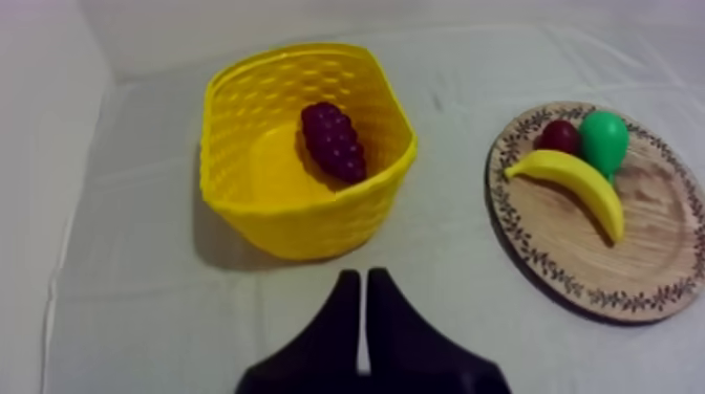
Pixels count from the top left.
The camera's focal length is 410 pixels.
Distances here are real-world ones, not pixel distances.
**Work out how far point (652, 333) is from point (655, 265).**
That's roughly 8.3 centimetres.

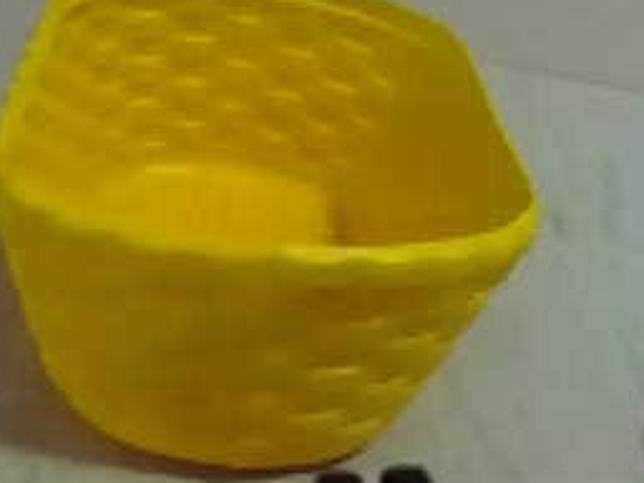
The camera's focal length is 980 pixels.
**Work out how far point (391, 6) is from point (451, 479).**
That's roughly 23.3 centimetres.

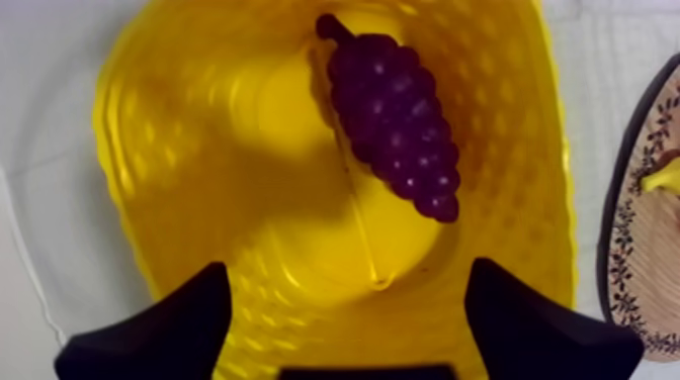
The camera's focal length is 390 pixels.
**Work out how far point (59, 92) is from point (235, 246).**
That's roughly 20.7 centimetres.

